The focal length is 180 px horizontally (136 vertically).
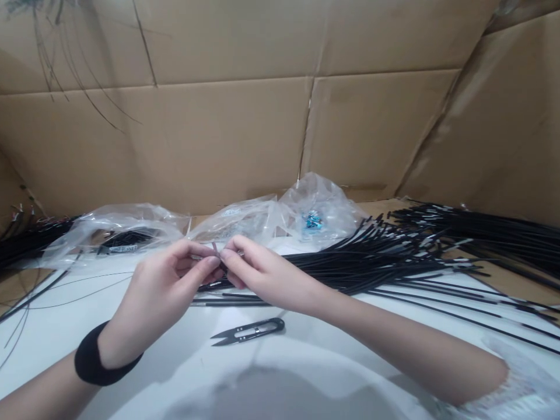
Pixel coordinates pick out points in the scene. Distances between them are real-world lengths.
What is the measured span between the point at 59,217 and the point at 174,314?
70.2 centimetres

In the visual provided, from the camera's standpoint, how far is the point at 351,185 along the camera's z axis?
0.689m

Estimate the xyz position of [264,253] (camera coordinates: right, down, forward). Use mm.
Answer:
(-16, 55, 177)

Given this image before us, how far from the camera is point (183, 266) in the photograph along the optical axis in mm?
180

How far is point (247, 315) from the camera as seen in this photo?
11.09 inches

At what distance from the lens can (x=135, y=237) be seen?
0.408 m

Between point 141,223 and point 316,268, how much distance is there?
0.366 metres

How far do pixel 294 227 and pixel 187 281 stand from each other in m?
0.359

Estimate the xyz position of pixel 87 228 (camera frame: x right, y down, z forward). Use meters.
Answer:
(-0.356, 0.049, 0.262)

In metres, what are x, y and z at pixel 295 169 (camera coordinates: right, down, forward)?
(0.040, -0.159, 0.587)

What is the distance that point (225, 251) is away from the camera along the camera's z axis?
7.21 inches

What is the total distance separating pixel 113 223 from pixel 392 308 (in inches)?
20.32

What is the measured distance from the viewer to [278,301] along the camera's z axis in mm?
158

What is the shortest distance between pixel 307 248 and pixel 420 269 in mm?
195

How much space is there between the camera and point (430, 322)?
0.327 meters

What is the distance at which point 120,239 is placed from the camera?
0.390 metres

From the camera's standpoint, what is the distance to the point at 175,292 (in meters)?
0.133
